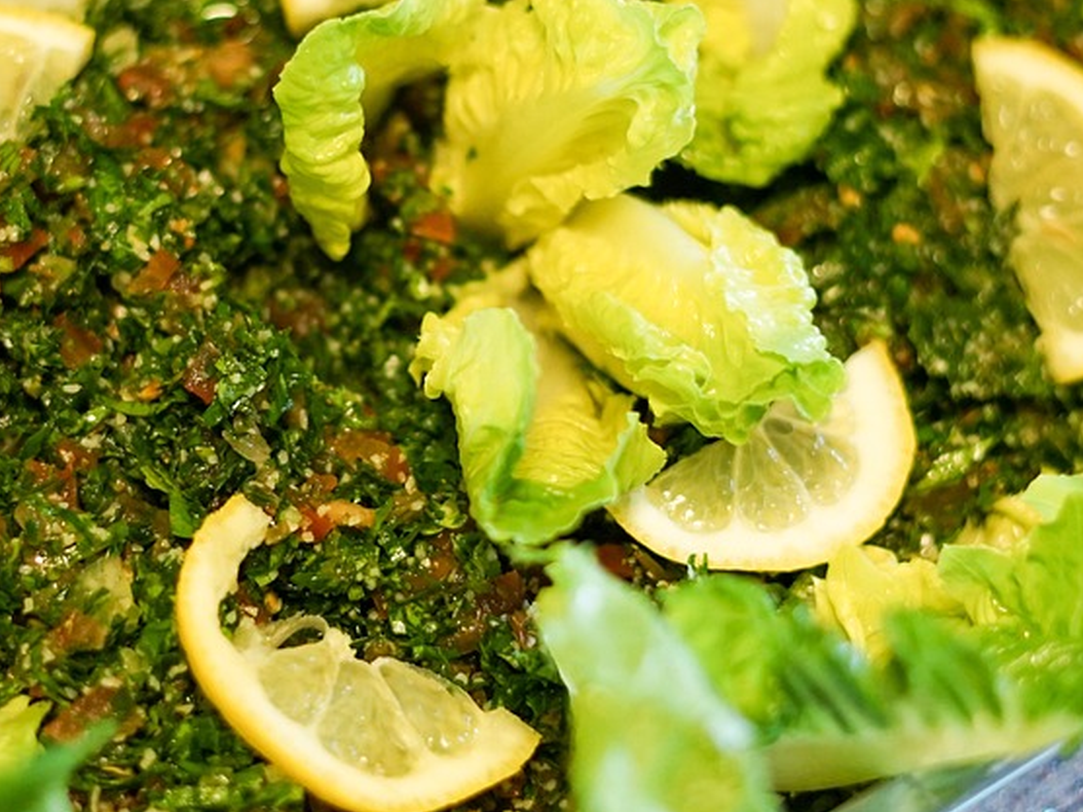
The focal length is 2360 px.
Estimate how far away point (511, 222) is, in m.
0.426
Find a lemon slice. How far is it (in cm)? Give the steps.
Location: (336, 696)
Edges: (176, 585), (474, 795)
Apparent span = √((474 - 176)² + (795 - 585)²) = 365 px
True span ≈ 5.7 cm
Depth = focal length · true span / apparent span = 2360 · 5.7 / 365 = 36.9 cm
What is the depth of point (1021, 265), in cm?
43.4
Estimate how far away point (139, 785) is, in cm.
36.1
